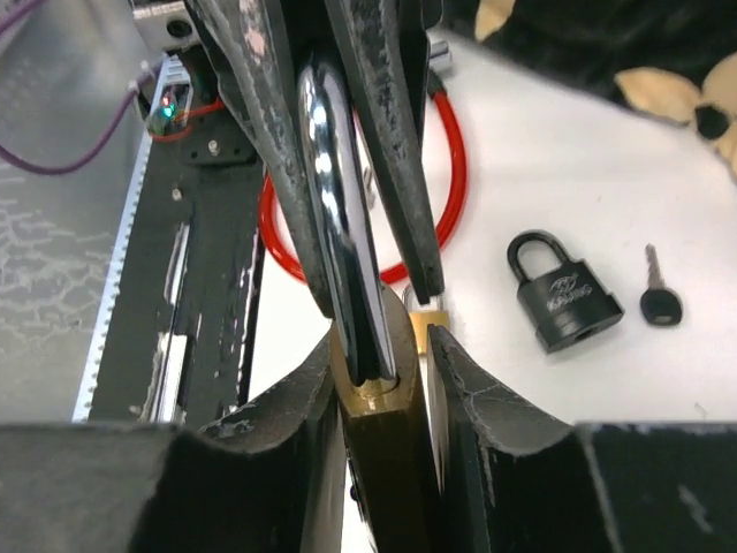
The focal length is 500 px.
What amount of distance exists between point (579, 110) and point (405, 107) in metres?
0.396

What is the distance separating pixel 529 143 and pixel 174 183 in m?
0.311

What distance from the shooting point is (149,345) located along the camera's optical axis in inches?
15.42

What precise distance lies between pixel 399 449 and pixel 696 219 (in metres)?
0.378

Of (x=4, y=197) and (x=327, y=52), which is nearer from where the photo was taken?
(x=327, y=52)

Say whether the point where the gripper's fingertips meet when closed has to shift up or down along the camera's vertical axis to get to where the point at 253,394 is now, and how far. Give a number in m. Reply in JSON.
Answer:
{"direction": "down", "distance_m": 0.068}

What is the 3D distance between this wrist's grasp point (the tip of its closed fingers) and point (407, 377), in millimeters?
67

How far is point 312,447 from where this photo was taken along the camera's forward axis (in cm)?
7.0

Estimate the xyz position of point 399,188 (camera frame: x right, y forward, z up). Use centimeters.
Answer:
(0.5, 8.0, 1.4)

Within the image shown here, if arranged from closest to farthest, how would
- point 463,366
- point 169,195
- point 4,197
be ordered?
point 463,366, point 169,195, point 4,197

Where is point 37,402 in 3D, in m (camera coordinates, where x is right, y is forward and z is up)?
(-0.250, 0.388, -0.095)

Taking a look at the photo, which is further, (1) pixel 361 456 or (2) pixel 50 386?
(2) pixel 50 386

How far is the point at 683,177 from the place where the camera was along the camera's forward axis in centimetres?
37.4

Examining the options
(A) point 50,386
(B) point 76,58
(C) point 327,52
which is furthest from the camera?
(B) point 76,58

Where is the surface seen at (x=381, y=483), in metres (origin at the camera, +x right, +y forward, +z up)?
(0.002, 0.080, -0.033)

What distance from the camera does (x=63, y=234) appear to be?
0.451m

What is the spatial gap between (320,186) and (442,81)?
1.309 ft

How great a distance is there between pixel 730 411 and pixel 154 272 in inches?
17.01

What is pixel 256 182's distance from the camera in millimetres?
440

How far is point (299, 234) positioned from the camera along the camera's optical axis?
8.3 centimetres

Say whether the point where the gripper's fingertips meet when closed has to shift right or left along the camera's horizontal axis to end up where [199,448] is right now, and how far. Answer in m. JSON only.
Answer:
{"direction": "left", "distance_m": 0.021}

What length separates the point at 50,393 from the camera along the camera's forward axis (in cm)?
39.0

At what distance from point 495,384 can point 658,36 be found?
36.7cm

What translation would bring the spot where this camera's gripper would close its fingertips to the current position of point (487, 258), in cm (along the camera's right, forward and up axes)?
(8.4, 22.6, 3.1)

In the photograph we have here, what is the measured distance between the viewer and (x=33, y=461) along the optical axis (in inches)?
1.35

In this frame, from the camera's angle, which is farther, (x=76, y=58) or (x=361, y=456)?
(x=76, y=58)

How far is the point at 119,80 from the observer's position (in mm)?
526
